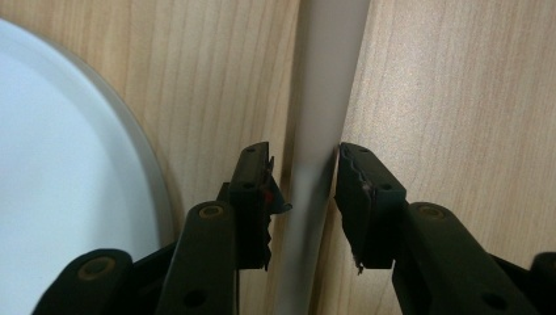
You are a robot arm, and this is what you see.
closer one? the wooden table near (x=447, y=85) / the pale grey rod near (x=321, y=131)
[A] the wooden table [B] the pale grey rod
[B]
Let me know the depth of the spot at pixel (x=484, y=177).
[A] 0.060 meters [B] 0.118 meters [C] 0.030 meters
[B]
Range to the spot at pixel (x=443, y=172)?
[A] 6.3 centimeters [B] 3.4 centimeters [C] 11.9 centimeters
[C]
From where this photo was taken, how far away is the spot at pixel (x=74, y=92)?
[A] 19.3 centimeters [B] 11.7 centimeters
[B]
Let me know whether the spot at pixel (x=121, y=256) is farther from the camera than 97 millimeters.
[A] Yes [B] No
[B]
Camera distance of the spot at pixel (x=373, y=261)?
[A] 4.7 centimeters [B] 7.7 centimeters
[B]
